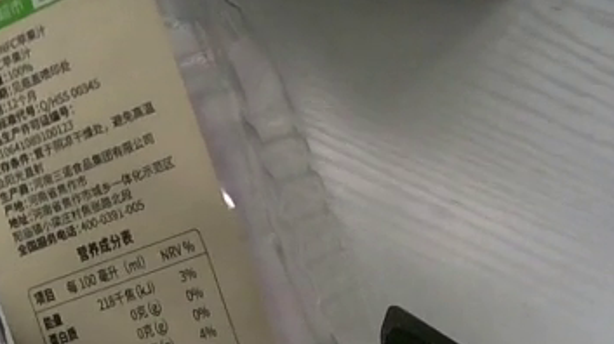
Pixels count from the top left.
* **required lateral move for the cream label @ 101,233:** Left
